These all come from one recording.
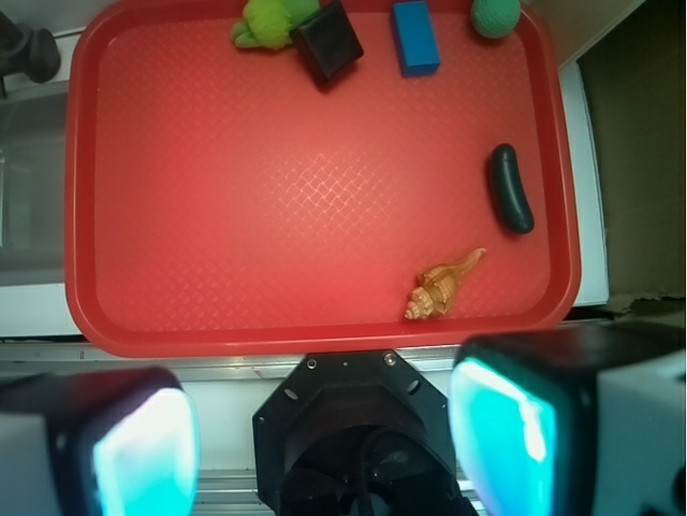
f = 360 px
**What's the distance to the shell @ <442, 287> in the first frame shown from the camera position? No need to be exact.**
Approx. 260 millimeters

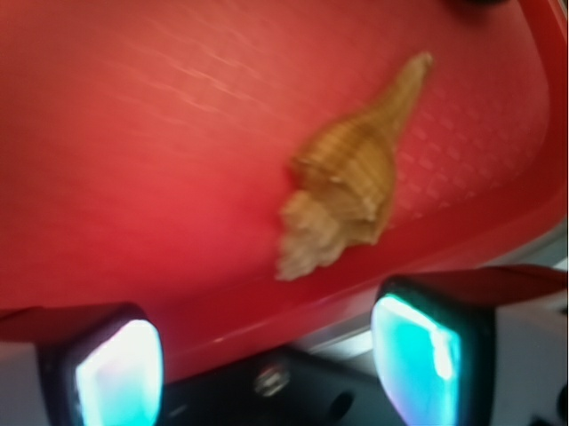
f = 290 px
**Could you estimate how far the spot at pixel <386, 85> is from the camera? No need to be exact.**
Approx. 101 millimeters

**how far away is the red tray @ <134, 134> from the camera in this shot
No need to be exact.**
Approx. 96 millimeters

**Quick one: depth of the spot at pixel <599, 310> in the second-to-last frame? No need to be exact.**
Approx. 294 millimeters

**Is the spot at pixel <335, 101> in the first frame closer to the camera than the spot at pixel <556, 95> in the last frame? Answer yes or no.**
No

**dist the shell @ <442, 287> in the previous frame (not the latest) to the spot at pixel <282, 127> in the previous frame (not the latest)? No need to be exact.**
Approx. 181 millimeters

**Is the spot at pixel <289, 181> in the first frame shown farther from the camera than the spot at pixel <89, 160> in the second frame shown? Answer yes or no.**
Yes

